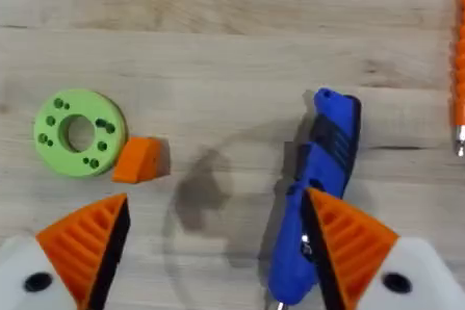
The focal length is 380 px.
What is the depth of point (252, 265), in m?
0.392
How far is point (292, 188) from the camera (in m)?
0.355
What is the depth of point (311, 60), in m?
0.376
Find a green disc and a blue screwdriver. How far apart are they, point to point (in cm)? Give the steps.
Green disc: pixel (78, 102), depth ~ 37.2 cm
Blue screwdriver: pixel (328, 154), depth ~ 34.4 cm
Gap in the image plane ~ 24.1 cm
Depth gap = 37.2 - 34.4 = 2.8 cm
Straight-line distance = sqrt(gap in the image plane**2 + depth gap**2) = sqrt(24.1**2 + 2.8**2) = 24.3 cm
